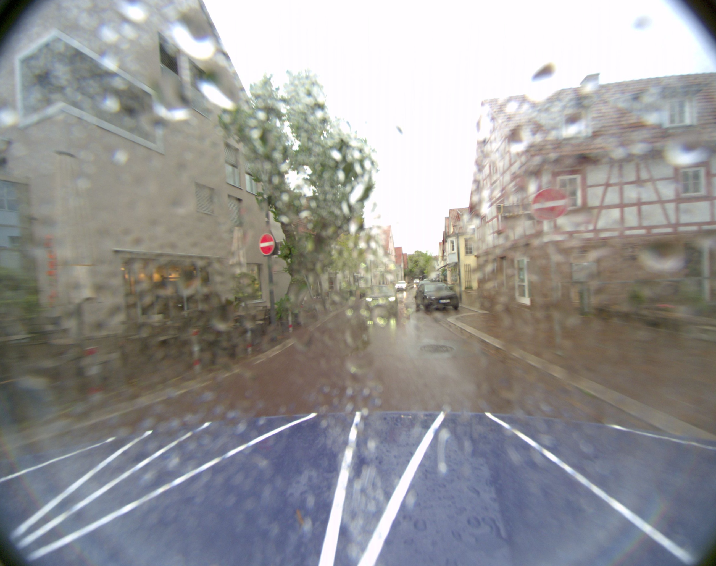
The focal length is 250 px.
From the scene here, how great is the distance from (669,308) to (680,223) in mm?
3936

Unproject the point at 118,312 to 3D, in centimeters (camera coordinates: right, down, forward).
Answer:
(-840, 95, 878)

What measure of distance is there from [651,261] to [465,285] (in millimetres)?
18758

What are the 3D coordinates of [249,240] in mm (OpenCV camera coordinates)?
(-6554, -2691, 15057)

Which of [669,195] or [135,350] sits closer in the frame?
[135,350]

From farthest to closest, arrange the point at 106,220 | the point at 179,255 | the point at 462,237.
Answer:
the point at 462,237, the point at 179,255, the point at 106,220

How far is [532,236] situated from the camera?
994cm

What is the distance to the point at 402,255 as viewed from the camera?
7710 cm

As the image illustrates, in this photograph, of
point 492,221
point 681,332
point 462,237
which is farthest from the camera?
point 462,237

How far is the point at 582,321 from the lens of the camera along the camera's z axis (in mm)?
8067

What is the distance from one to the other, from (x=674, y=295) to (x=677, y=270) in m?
1.44

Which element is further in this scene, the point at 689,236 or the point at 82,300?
the point at 689,236

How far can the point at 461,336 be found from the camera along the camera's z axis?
7789 mm

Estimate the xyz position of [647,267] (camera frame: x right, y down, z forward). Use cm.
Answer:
(1023, -66, 892)

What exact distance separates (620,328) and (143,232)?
16096 millimetres

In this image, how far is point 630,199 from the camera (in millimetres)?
8903

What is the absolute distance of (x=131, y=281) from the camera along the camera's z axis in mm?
9534

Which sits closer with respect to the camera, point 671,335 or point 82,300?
point 82,300

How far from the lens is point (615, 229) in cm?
900

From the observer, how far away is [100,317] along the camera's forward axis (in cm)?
831

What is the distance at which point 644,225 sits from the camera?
29.2ft

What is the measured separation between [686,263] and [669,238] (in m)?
2.32

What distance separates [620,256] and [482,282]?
25.2ft
